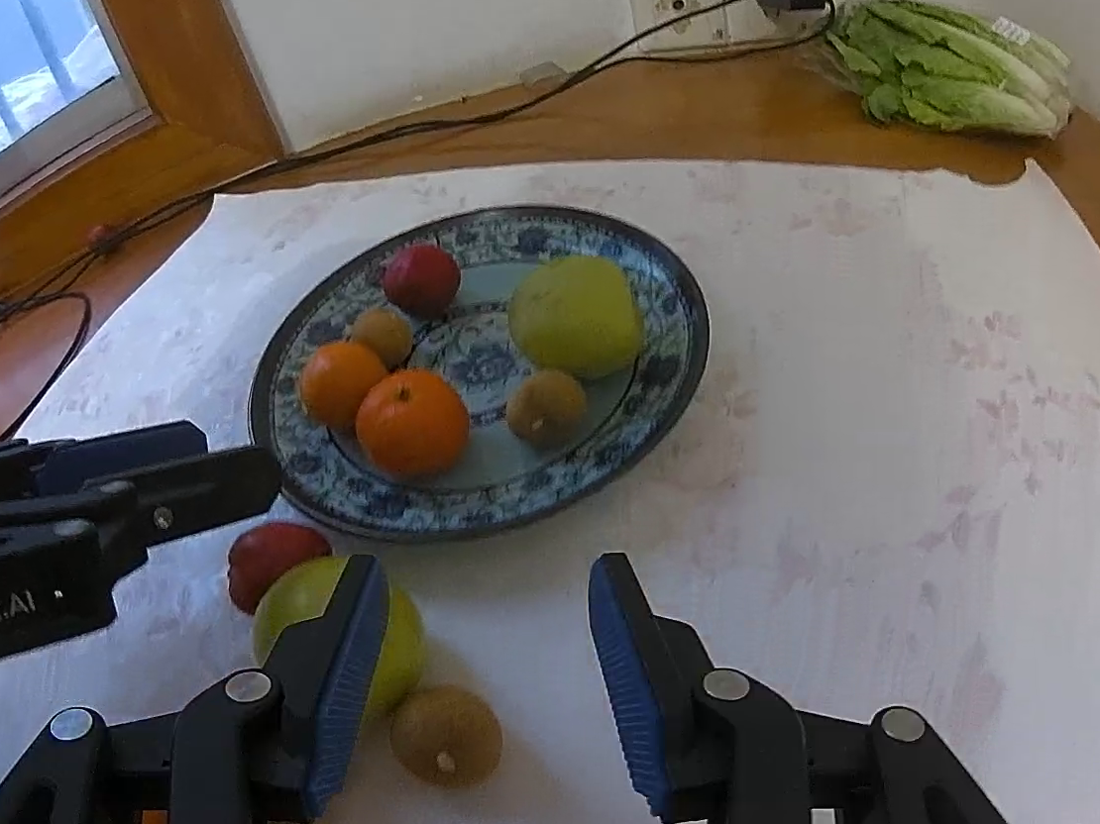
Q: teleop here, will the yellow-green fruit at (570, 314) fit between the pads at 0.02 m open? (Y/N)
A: N
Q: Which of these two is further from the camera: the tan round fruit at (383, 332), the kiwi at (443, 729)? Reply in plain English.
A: That would be the tan round fruit.
